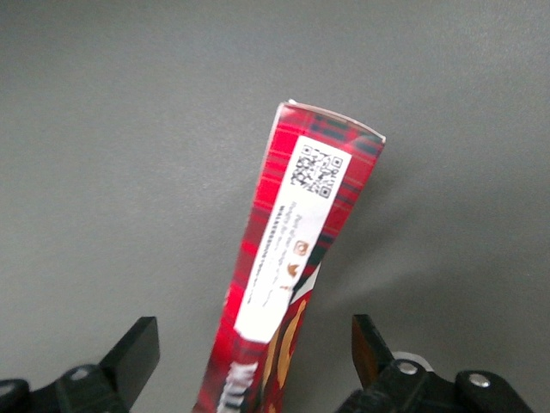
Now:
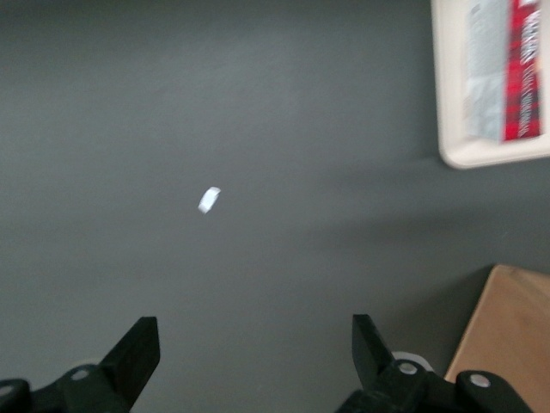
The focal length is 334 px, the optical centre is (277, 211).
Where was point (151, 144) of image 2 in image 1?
[125, 212]
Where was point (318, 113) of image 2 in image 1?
[471, 40]
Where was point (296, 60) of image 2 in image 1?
out of view
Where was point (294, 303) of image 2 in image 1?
out of view
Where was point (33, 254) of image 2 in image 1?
out of view
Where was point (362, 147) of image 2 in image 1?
out of view
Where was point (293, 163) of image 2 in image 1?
[444, 167]
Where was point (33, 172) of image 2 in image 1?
out of view
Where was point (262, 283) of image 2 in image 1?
out of view
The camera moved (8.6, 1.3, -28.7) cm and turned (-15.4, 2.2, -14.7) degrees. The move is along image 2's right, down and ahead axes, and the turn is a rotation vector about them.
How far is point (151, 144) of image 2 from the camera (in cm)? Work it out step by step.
In image 1: (125, 212)
Lens distortion: small
Corrected for the turn = (125, 212) rotated by (15.4, -2.2, 14.7) degrees = (118, 76)
Parallax in y = 76 − 144 = -68 px
Pixels from centre = 76 − 211 = -135 px
Depth = (focal length × move down − pixels from centre × move ahead) / parallax = (334 × 1.3 − (-135) × (-28.7)) / (-68) = (434.2 − 3874.5) / (-68) = -3440.3 / (-68) = 50.6 cm
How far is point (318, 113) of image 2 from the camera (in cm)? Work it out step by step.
In image 1: (471, 40)
Lens distortion: small
Corrected for the turn = (471, 40) rotated by (15.4, -2.2, 14.7) degrees = (541, -19)
Parallax in x = 541 − 318 = 223 px
Pixels from centre = 541 − 277 = 264 px
Depth = (focal length × move right − pixels from centre × move ahead) / parallax = (334 × 8.6 − 264 × (-28.7)) / 223 = (2872.4 − (-7576.8)) / 223 = 10449.2 / 223 = 46.9 cm
